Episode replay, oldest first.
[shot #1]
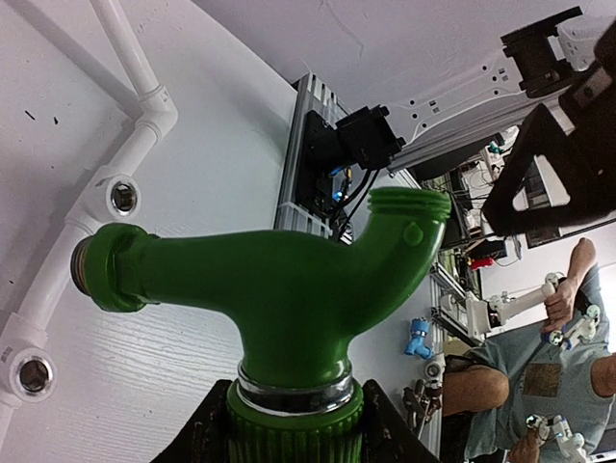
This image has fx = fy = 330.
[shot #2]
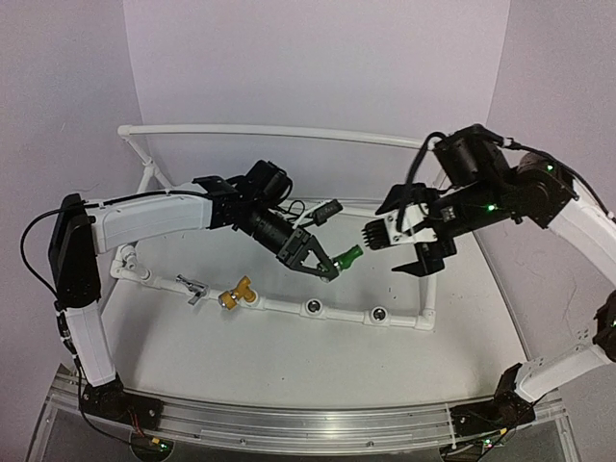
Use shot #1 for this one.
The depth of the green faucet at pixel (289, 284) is 2.7 in.
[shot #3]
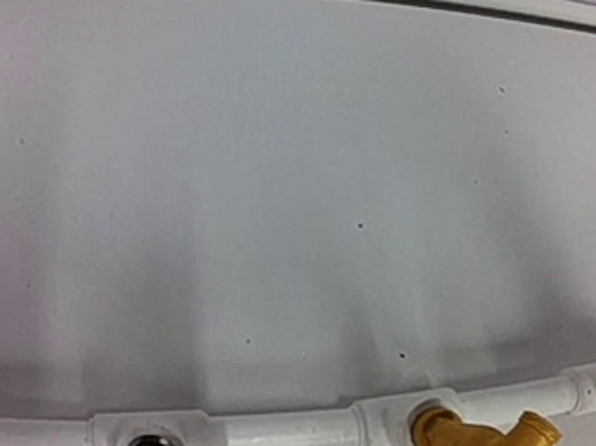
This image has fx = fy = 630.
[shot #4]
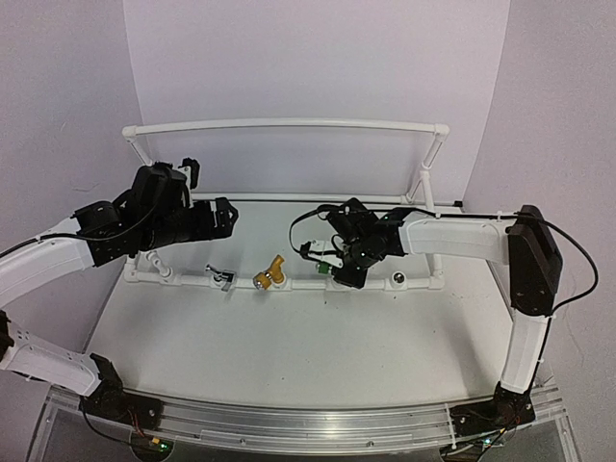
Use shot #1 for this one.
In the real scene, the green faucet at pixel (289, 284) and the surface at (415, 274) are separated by 1.1 in, point to point.
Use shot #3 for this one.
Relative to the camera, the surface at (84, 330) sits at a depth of 14.7 in.
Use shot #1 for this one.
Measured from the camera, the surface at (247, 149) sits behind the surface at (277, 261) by 14.5 in.
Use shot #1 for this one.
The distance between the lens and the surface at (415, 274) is 2.7 in.
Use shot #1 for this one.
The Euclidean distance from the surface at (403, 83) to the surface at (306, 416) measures 25.4 in.
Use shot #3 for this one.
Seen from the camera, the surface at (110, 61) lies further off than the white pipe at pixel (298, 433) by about 4.8 in.
